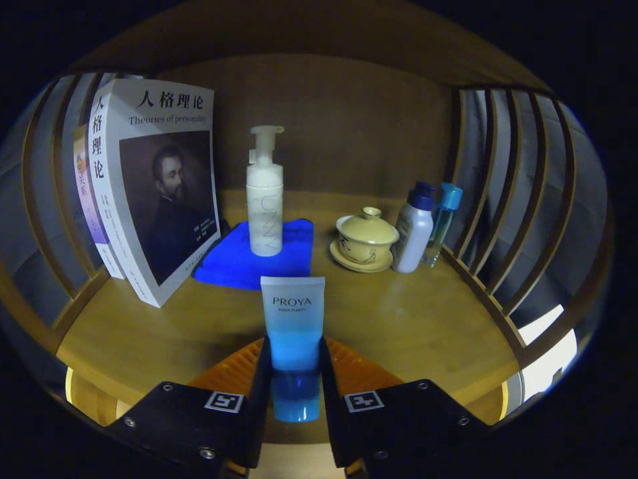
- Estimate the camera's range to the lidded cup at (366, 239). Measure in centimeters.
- The distance from the camera to the lidded cup at (366, 239) is 24.3 centimeters.
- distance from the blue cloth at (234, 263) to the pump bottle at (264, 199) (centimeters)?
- The blue cloth at (234, 263) and the pump bottle at (264, 199) sit about 8.8 centimeters from each other.
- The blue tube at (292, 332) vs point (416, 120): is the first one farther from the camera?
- Nope
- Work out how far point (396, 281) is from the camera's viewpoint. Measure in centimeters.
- Measured from the camera, point (396, 281) is 26.7 centimeters away.
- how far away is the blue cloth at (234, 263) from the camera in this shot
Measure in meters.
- The distance from the camera to the blue cloth at (234, 263) is 0.233 meters.
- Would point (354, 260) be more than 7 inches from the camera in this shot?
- Yep
